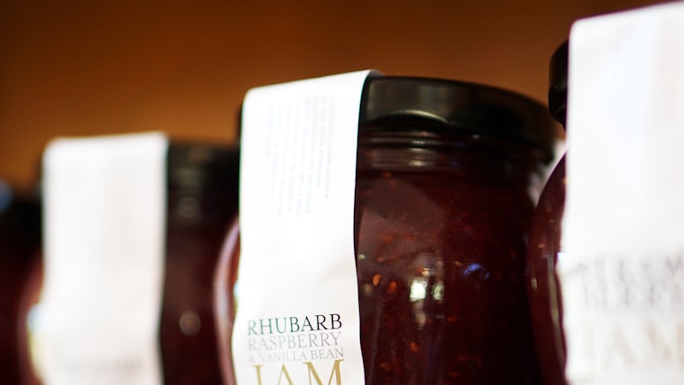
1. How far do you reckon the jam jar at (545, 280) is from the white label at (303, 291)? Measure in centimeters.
I'd say 4.7 cm.
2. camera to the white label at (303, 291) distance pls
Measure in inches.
Roughly 11.9 in.
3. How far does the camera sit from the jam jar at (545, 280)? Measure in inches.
11.3 in.
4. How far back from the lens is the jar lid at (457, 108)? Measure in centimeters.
About 30.8 cm from the camera.
